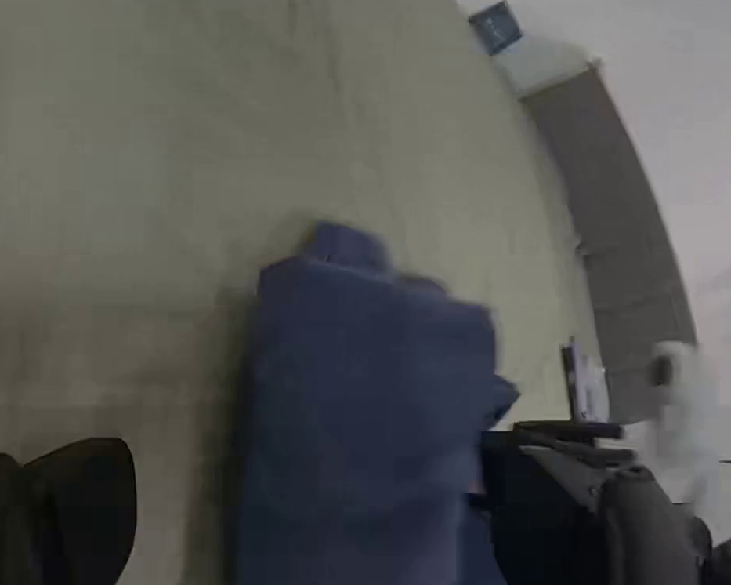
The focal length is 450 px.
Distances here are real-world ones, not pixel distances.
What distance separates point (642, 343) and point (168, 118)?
3.942 ft

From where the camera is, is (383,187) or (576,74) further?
(576,74)

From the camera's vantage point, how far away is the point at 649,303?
1033 millimetres

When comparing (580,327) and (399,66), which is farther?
(580,327)

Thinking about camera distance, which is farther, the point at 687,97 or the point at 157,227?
the point at 687,97

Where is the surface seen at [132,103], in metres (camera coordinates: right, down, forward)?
(-0.075, -0.061, 0.121)

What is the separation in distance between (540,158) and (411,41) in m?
0.806

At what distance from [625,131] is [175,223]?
4.688 ft

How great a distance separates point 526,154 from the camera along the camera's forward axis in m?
0.944

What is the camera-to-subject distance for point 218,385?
13.2cm

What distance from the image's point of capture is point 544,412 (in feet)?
1.773

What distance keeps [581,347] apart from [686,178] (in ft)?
6.143

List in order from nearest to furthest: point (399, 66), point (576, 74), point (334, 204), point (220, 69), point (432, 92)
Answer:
point (220, 69) < point (334, 204) < point (399, 66) < point (432, 92) < point (576, 74)

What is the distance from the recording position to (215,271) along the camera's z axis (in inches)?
5.54

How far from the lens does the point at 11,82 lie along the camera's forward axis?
0.277ft

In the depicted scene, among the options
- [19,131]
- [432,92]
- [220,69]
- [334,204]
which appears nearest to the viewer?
[19,131]

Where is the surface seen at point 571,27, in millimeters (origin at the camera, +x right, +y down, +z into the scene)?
(698, -839, 1185)

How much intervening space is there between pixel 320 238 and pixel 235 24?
0.109 meters

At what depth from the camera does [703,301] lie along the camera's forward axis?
3.410 metres

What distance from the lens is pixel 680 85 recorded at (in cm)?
139.3

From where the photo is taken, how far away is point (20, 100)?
0.087 meters

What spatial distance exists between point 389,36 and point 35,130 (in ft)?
1.132

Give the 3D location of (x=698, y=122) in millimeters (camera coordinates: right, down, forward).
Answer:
(1580, -740, 1606)
